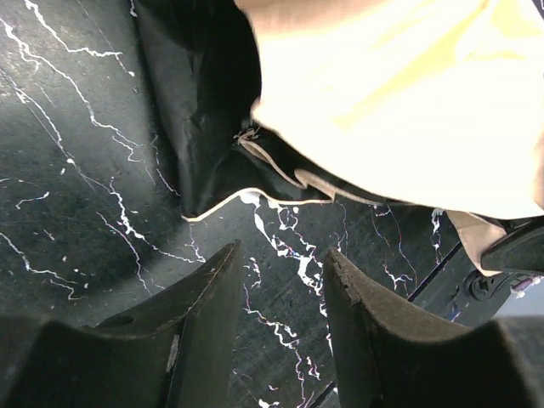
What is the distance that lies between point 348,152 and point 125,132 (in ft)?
0.337

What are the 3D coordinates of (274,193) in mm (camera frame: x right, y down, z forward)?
(2, -6, 211)

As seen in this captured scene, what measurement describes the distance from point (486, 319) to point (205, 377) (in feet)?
1.391

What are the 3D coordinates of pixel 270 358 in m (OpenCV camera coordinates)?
(-0.001, 0.104, 0.247)

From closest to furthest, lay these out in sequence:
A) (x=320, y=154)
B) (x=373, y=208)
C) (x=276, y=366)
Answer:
1. (x=320, y=154)
2. (x=276, y=366)
3. (x=373, y=208)

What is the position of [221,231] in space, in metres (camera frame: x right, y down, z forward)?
(-0.028, 0.016, 0.209)

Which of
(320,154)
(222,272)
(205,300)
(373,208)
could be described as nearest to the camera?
(205,300)

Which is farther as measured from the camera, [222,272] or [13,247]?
[13,247]

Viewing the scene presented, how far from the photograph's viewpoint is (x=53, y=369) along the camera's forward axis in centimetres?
3.7

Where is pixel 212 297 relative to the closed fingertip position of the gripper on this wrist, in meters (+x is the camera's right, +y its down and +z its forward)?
(-0.018, 0.005, -0.055)

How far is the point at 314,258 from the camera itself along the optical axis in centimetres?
25.1

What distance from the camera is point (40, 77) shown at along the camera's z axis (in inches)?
5.99

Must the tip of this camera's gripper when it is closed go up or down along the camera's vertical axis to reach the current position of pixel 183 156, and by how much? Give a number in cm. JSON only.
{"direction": "up", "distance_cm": 4.2}

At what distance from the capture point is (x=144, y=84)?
0.174 meters

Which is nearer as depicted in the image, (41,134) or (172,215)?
(41,134)

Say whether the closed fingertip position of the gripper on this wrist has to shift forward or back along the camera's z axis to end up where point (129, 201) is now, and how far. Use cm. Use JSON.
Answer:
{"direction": "forward", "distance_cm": 3.1}

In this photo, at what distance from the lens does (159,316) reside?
0.256 feet

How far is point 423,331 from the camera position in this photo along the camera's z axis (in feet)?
0.214

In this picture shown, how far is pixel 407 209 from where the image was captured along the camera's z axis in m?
0.295

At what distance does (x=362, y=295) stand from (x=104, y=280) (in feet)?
0.453

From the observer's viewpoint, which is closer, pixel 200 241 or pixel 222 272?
pixel 222 272

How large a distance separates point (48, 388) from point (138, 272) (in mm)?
160

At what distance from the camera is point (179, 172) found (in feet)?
0.607

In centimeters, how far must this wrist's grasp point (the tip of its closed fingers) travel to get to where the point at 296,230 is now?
8.9

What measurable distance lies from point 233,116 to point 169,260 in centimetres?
8.3

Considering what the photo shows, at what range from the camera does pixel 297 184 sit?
214 mm

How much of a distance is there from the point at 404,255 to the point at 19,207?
265mm
